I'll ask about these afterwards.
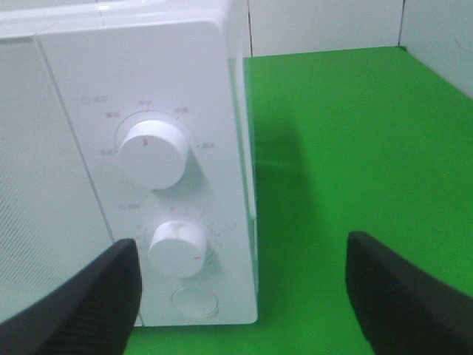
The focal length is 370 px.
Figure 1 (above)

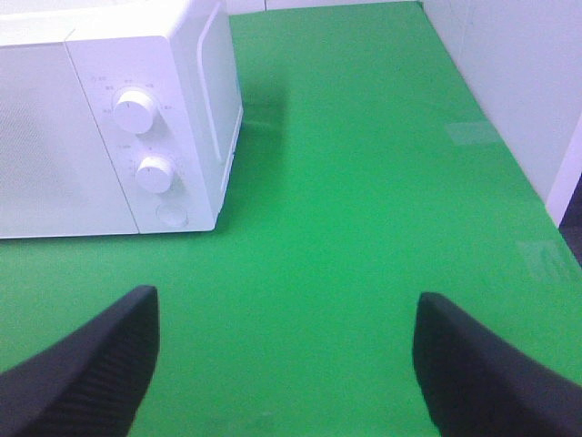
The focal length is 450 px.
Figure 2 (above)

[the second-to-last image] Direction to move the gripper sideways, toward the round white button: left.
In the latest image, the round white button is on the left.
